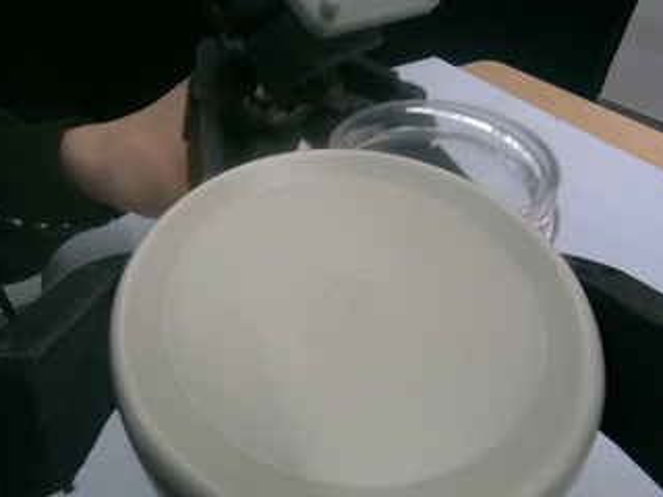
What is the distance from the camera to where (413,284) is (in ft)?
0.25

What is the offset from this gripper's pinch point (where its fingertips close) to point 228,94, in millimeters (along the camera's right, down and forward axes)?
(-37, -62, 46)

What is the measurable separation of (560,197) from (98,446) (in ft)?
1.23

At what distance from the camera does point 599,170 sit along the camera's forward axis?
409 mm

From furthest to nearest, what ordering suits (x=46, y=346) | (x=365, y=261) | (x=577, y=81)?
1. (x=577, y=81)
2. (x=365, y=261)
3. (x=46, y=346)

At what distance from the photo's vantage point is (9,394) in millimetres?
56

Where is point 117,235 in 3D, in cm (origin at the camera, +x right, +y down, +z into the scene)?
(-17.3, -1.1, 35.2)

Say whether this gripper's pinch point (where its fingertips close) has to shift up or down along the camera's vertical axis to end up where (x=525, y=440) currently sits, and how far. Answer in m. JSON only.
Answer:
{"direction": "down", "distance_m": 0.019}

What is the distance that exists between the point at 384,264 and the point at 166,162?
150 millimetres

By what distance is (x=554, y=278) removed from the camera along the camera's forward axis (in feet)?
0.26

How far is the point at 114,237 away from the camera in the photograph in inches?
13.73

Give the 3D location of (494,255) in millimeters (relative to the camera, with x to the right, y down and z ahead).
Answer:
(29, 1, 82)

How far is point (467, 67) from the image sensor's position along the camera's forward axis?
0.59 metres

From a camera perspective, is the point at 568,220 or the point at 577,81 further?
the point at 577,81

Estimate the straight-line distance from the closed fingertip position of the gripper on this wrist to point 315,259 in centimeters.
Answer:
3.5

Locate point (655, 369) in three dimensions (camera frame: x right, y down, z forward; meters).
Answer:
(0.048, 0.018, 0.070)

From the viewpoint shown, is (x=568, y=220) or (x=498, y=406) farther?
(x=568, y=220)

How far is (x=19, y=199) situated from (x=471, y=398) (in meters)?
0.25

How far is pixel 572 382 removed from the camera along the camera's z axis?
0.07 m

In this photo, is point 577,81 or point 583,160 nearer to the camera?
point 583,160

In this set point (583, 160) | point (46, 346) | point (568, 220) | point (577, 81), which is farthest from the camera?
point (577, 81)

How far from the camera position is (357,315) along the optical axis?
72 millimetres

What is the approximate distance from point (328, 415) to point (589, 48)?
58.14 inches

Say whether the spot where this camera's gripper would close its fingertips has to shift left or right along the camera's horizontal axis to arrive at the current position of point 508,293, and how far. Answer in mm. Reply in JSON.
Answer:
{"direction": "right", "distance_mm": 29}

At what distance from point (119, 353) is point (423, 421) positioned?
0.04m

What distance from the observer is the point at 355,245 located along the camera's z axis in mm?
80

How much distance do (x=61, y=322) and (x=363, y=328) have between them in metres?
0.04
